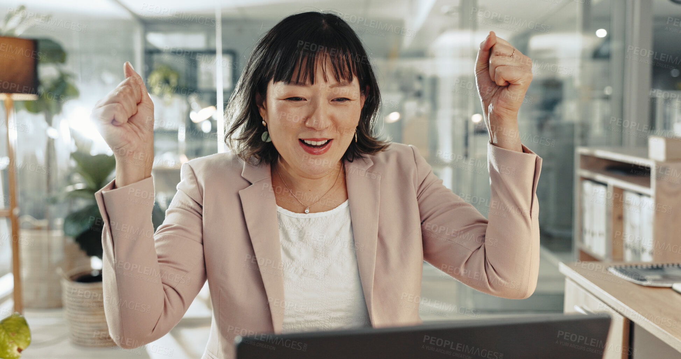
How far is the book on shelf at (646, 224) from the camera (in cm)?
227.7
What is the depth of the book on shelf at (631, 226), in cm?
245.5
